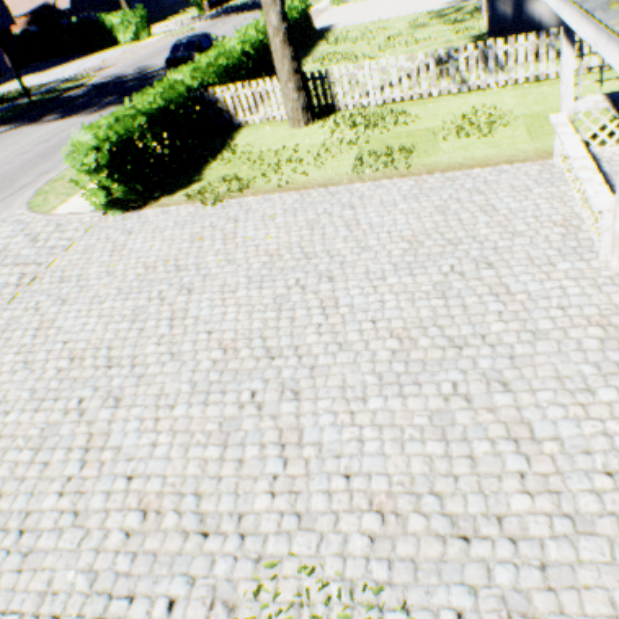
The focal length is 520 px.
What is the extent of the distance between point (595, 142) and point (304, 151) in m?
7.07

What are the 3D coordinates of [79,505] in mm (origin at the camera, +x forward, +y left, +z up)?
(6041, 2452, -2113)

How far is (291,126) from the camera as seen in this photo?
15543 mm

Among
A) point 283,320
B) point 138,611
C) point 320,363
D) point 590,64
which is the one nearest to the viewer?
point 138,611

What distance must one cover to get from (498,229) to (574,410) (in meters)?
3.98

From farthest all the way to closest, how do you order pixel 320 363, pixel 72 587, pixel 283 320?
pixel 283 320, pixel 320 363, pixel 72 587

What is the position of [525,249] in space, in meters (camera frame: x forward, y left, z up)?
(7.75, -3.36, 0.94)

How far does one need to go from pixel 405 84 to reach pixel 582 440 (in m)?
12.6

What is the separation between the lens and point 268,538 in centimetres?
508

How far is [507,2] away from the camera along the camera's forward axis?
18.3 meters

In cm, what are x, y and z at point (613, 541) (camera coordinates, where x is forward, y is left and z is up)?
(415, -253, -193)

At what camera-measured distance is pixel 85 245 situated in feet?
39.0

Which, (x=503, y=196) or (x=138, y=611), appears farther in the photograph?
(x=503, y=196)

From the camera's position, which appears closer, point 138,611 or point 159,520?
point 138,611

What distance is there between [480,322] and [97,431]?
5.08 meters

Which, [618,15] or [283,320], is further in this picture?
[283,320]

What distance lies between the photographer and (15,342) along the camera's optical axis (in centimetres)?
924

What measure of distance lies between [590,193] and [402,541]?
5.19 metres

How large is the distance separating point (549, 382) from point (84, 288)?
8348mm

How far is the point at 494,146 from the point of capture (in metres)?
11.2

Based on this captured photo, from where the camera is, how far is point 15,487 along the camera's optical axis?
6522 mm

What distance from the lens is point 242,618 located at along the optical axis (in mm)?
4561

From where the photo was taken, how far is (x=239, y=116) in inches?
652
